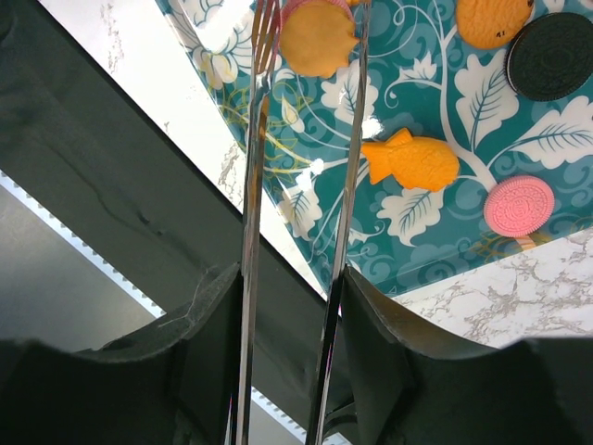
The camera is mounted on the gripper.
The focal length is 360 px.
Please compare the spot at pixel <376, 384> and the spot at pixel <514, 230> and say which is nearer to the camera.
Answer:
the spot at pixel <376, 384>
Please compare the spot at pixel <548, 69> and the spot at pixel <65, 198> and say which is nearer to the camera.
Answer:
the spot at pixel <548, 69>
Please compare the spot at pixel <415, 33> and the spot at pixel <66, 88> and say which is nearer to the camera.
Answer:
the spot at pixel <415, 33>
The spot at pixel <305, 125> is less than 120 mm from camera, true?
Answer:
no
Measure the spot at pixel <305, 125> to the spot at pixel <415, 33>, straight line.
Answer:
85 mm
